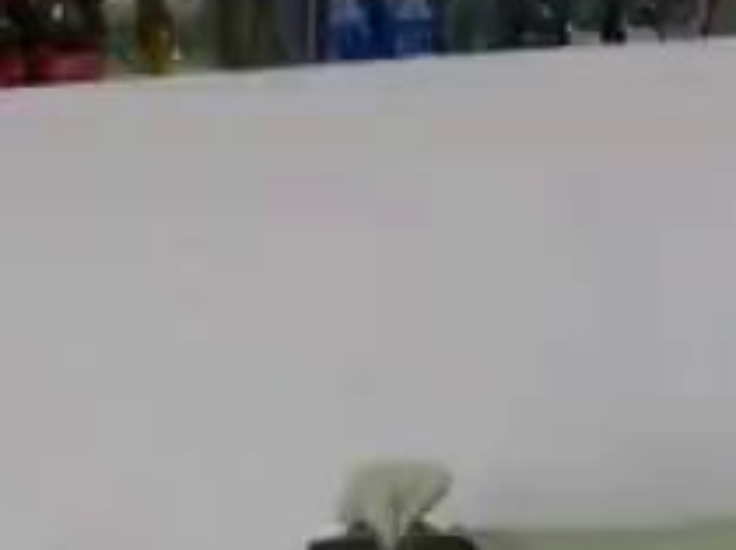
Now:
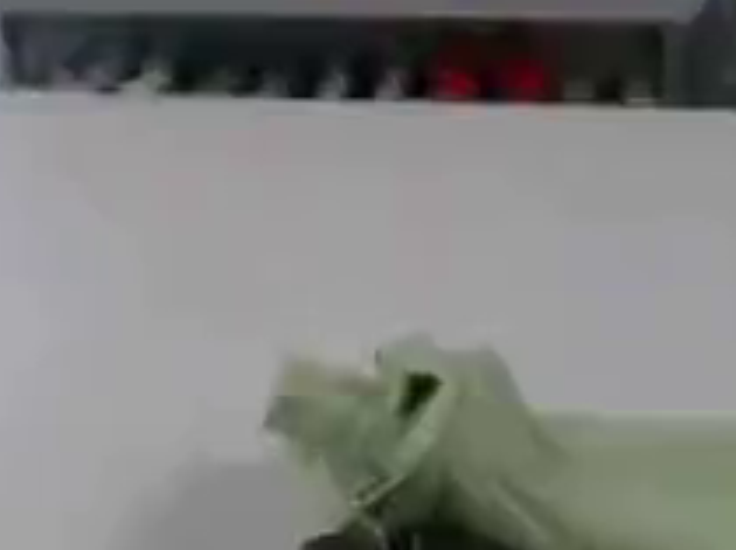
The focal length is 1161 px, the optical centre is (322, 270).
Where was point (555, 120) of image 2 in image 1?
[86, 108]
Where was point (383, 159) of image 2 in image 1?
out of view
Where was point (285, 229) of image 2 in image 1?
out of view
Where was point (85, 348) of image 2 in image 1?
out of view
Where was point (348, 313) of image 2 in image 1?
out of view
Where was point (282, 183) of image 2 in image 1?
out of view
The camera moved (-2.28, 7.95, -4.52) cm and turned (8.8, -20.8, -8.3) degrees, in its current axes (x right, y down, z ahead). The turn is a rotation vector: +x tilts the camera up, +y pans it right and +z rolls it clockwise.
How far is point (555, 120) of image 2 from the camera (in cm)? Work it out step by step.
Same point in image 1: (86, 108)
Lens distortion: small
Corrected for the turn = (86, 108) rotated by (-8.8, 20.8, 8.3) degrees = (525, 288)
Shift in y = 288 − 120 = 168 px
Pixels from centre = 288 − 270 = 18 px
Depth = (focal length × move down − pixels from centre × move ahead) / shift = (1161 × 7.95 − 18 × (-4.52)) / 168 = (9229.95 − (-81.36)) / 168 = 9311.31 / 168 = 55.4 cm
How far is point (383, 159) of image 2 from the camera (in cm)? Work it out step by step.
Same point in image 1: out of view, so can't triangulate
Depth ≈ 51.1 cm
